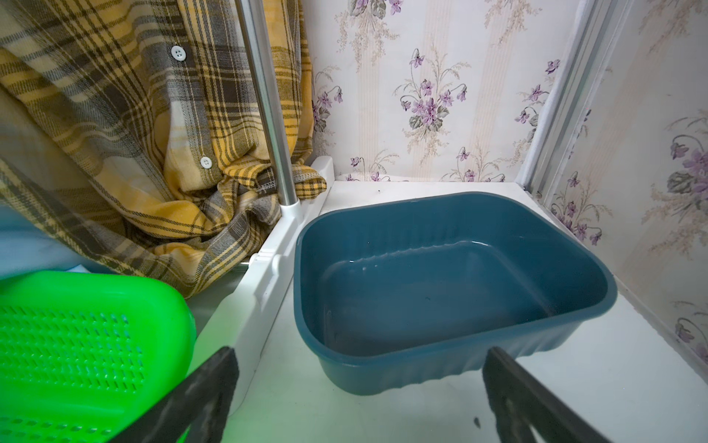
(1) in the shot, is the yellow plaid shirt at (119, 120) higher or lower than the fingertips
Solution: higher
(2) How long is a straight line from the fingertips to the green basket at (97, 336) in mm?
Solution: ~181 mm
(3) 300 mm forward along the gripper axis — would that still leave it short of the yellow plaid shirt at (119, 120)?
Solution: no
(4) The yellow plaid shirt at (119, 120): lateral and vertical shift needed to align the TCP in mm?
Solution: left 208 mm and up 64 mm
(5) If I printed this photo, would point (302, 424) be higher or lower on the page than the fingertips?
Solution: lower
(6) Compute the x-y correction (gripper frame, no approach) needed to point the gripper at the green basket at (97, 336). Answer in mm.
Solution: left 169 mm and down 46 mm
